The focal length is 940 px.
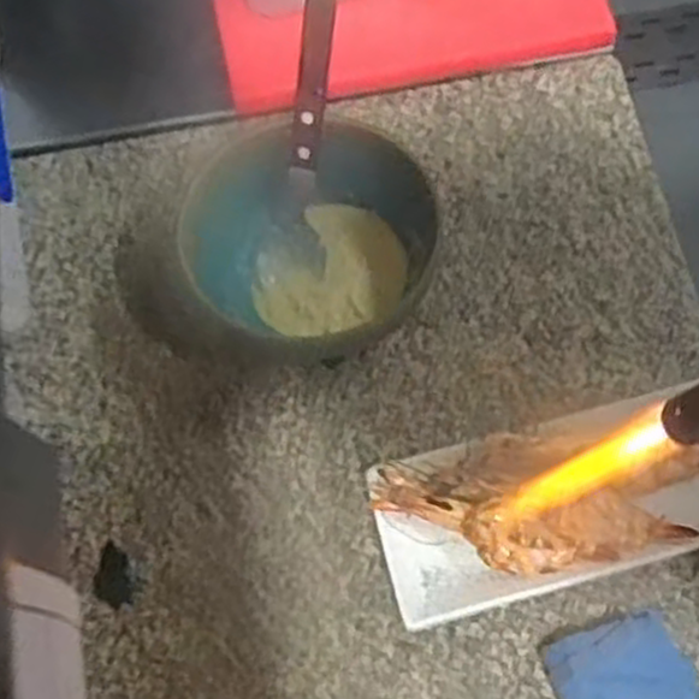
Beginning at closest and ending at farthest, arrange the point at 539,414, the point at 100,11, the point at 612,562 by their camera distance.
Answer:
the point at 612,562 → the point at 539,414 → the point at 100,11

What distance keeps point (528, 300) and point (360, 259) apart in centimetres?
11.5

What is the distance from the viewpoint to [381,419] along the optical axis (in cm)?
60.6

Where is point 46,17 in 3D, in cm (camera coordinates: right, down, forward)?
(-22.5, -24.9, 78.2)

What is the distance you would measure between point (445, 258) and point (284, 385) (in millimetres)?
139

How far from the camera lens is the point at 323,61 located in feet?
1.983

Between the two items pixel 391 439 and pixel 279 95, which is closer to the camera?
pixel 391 439

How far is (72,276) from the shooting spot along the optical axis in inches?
26.41

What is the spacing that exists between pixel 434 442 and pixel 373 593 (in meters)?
0.102

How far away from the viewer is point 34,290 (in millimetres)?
664

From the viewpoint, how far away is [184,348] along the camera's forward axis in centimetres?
64.7

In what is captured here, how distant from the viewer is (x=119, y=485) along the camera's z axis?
61.2 cm

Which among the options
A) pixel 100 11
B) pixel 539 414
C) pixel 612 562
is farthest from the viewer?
pixel 100 11

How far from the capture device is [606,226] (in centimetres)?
64.8

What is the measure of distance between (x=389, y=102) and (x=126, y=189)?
0.196m

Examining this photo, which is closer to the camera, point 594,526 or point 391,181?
point 594,526

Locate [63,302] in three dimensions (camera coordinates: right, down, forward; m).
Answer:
(-0.187, -0.029, 0.663)

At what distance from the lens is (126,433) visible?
0.627 meters

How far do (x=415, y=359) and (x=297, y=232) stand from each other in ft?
0.373

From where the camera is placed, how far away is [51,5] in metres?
0.781

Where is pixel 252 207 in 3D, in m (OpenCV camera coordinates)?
(-0.062, -0.093, 0.656)

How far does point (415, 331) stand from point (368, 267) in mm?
52

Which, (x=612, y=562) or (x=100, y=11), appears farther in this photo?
(x=100, y=11)
